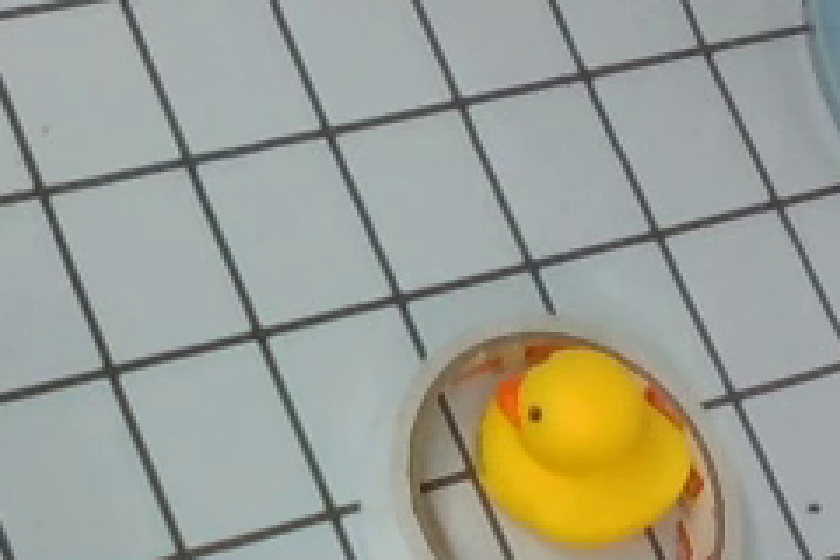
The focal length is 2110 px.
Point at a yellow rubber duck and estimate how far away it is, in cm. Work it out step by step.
Pixel: (586, 460)
Opposite edges: (507, 381), (648, 522)
Span in the image = sqrt((648 - 507)^2 + (522 - 381)^2) = 199 px
True span: about 4.7 cm
Distance = focal length * true span / span in the image = 2110 * 4.7 / 199 = 49.8 cm
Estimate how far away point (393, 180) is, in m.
0.525
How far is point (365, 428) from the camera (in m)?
0.498
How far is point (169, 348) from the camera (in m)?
0.491
